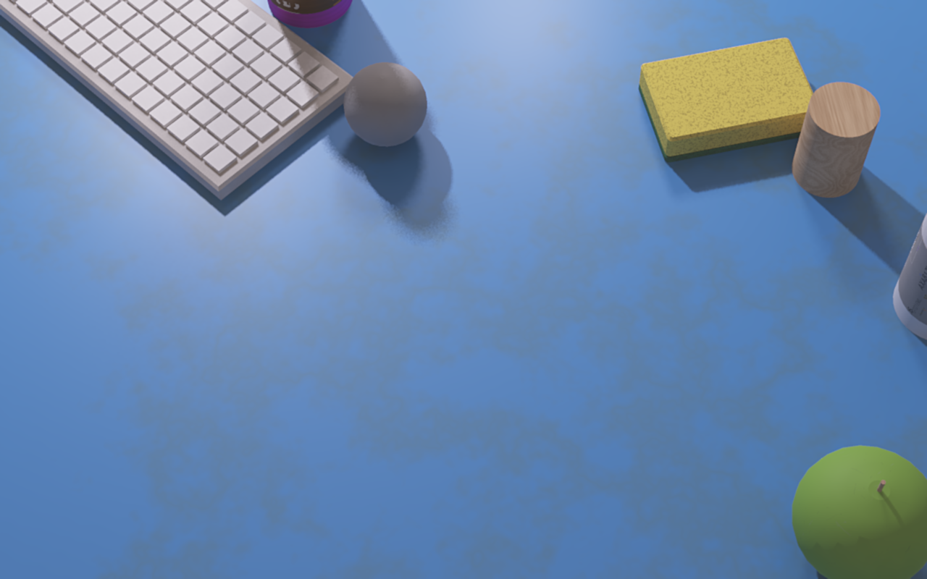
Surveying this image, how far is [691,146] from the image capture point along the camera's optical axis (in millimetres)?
989

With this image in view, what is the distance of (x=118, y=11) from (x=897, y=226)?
56.7 cm

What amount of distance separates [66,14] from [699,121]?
0.461m

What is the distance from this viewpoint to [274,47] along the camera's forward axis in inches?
41.01

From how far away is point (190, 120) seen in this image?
1.008 m

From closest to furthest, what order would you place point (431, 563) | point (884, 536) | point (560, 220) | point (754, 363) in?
point (884, 536) < point (431, 563) < point (754, 363) < point (560, 220)

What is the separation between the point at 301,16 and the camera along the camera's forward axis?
1063 mm

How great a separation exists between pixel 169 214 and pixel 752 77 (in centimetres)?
40.6

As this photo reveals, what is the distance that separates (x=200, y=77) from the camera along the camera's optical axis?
3.374ft

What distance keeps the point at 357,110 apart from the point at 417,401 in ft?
0.671

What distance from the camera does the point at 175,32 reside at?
1051mm

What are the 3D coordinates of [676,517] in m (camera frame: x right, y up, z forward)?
(0.125, -0.134, 0.863)

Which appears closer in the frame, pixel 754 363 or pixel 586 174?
pixel 754 363

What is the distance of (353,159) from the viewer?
1.008 meters

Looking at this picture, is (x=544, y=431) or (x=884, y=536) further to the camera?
(x=544, y=431)

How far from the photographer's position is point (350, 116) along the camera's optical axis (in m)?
0.984

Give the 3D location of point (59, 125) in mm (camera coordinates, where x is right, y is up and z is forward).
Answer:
(-284, 115, 1030)
